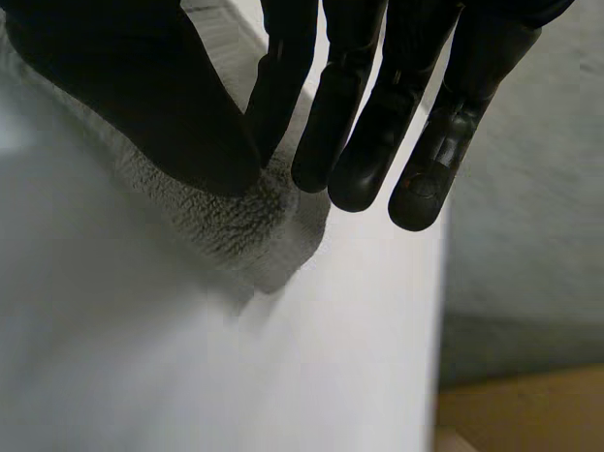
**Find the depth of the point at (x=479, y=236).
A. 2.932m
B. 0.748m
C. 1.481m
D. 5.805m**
B. 0.748m

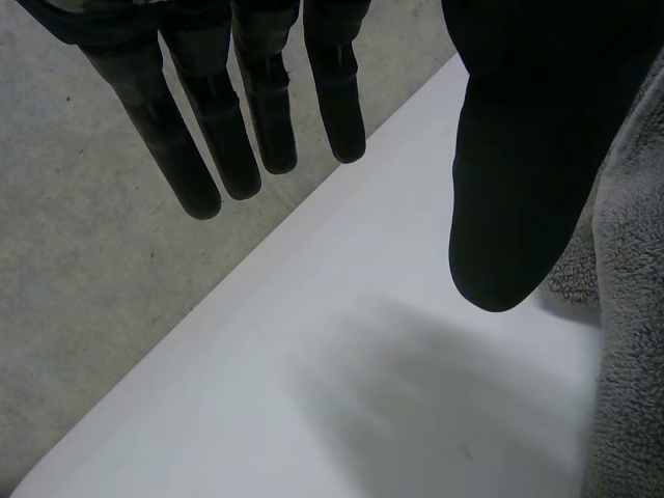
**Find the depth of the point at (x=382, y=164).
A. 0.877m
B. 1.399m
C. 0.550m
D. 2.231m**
C. 0.550m

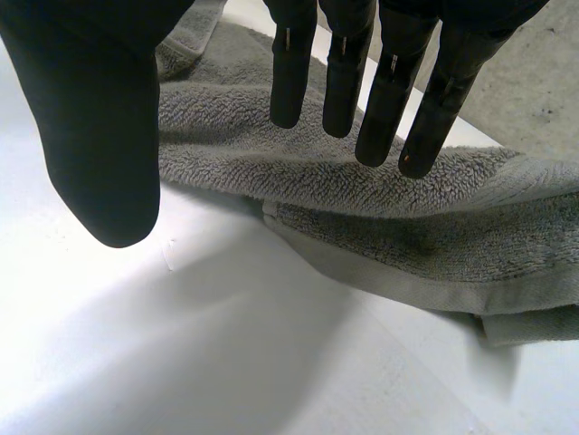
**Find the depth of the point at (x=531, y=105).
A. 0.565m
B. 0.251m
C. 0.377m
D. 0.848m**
A. 0.565m

